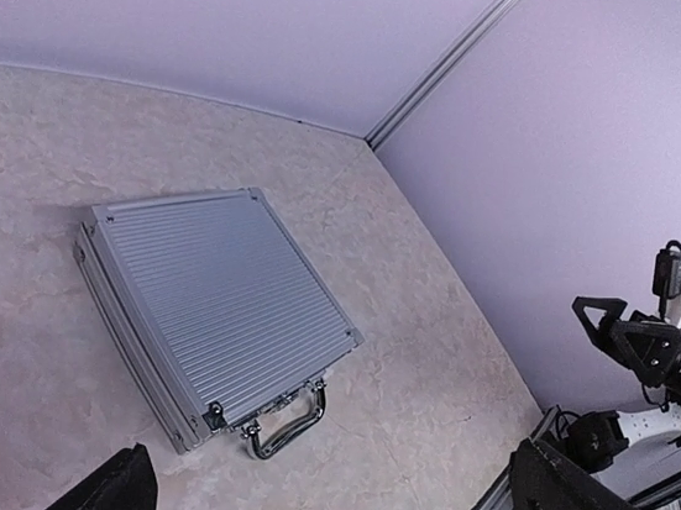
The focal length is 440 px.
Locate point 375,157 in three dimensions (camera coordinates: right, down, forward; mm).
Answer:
(77, -216, 953)

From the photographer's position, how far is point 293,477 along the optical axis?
351 mm

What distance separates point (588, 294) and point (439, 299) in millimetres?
307

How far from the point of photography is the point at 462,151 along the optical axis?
2.993 ft

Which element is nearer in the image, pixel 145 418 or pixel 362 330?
pixel 145 418

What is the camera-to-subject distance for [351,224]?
696mm

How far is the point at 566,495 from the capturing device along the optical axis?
0.07 m

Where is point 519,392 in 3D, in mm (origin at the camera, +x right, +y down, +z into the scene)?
(325, 247, 720)

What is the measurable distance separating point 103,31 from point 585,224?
0.87 m

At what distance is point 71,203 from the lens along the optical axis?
14.63 inches

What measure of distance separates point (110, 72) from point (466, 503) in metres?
0.76

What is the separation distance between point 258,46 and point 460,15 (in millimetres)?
445

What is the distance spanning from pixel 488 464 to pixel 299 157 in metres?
0.57

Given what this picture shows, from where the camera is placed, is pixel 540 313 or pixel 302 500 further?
pixel 540 313

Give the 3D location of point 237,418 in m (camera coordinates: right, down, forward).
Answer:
(-0.072, 0.115, 0.288)

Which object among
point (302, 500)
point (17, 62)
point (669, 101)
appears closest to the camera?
point (302, 500)

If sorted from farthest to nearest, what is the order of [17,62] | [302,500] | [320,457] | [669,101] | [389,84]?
[389,84]
[669,101]
[17,62]
[320,457]
[302,500]

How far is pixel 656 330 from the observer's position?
35.8 cm

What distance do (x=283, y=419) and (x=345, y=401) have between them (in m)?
0.09

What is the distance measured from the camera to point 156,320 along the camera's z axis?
0.972 feet

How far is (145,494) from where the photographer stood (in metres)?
0.09

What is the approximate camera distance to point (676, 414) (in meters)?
0.56

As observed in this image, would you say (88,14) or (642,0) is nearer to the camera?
(88,14)
